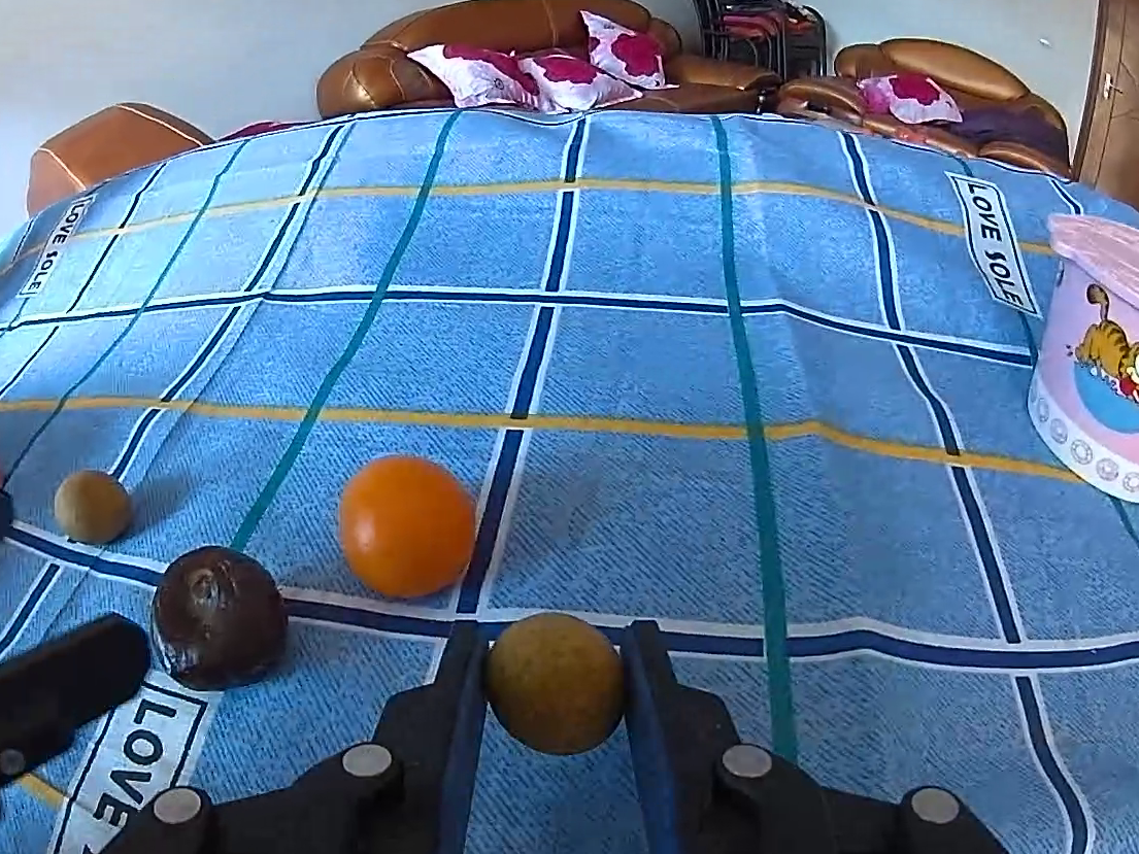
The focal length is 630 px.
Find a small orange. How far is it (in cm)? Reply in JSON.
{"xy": [406, 512], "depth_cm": 15.2}
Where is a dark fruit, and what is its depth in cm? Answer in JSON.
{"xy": [218, 605], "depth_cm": 13.8}
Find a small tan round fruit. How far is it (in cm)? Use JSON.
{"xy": [549, 670], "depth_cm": 10.6}
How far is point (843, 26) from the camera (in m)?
2.819
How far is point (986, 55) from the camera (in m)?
2.317
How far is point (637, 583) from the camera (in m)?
0.161
